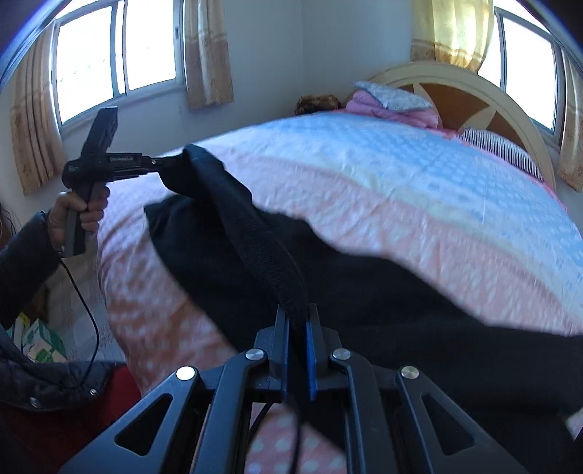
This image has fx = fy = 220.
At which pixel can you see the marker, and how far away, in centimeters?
Can't see any marker
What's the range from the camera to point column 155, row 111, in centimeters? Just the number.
109.9
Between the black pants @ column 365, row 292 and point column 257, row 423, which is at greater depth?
black pants @ column 365, row 292
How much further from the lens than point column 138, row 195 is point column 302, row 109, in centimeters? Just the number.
120.2
